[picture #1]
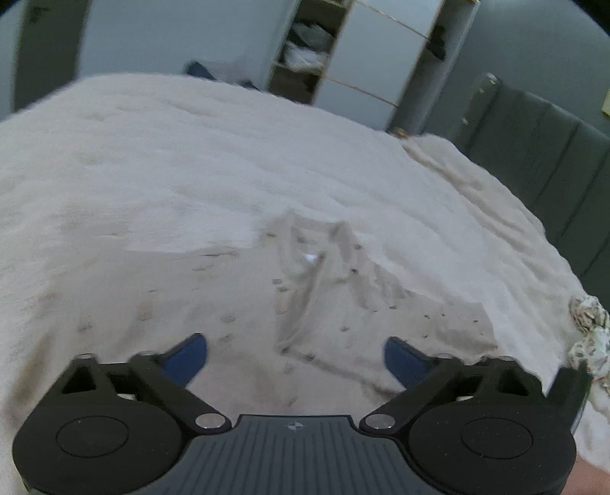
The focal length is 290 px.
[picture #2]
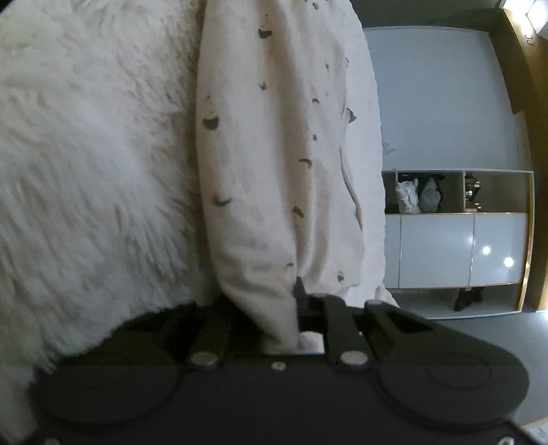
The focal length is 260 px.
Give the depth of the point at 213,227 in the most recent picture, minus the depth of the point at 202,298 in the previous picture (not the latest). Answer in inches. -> -6.8 in
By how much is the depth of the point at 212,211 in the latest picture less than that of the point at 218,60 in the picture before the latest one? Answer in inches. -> 63.6 in
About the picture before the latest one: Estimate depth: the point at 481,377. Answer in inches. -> 2.9 in
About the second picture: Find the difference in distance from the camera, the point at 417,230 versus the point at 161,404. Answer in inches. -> 70.4 in
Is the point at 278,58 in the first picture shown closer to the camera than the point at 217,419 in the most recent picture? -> no
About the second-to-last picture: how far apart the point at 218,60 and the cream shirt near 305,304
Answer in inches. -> 88.2 in
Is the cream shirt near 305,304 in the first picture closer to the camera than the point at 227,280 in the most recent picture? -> no
